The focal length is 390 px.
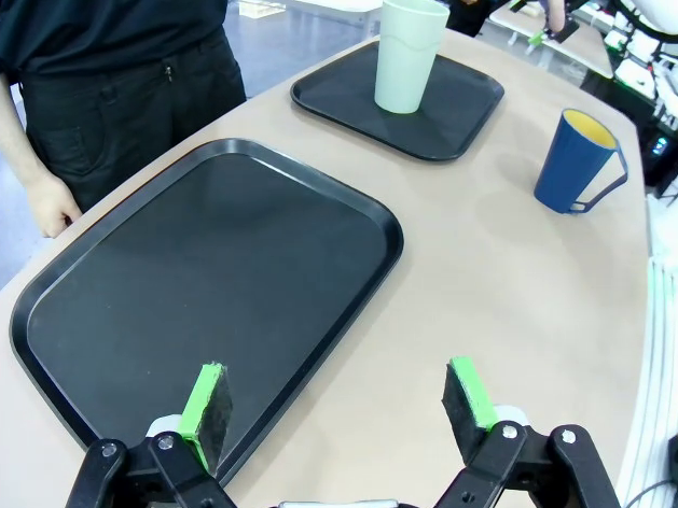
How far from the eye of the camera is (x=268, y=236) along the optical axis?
0.369m

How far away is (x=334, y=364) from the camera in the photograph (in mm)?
301

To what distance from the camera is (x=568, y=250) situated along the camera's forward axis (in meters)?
0.408

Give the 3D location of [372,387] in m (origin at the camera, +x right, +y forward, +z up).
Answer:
(0.026, 0.292, -0.104)

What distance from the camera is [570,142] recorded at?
1.216 ft

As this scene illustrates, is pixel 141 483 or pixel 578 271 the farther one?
pixel 578 271

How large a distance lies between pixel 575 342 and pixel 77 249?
50.5cm

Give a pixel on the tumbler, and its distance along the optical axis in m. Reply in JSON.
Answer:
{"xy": [412, 54], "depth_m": 0.451}

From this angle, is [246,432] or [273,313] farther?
[273,313]

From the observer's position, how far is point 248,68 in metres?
2.420

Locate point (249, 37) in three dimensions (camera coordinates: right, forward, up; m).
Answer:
(-0.718, 2.767, 1.759)

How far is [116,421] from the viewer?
0.801ft

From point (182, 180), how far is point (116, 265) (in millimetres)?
127

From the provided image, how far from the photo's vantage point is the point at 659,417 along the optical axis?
1.377ft

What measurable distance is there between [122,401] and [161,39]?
45.6cm

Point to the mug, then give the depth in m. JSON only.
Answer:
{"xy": [580, 159], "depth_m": 0.373}

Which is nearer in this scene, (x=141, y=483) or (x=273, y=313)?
(x=141, y=483)

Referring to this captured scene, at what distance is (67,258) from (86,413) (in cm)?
16.1

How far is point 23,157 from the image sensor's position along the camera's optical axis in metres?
0.417
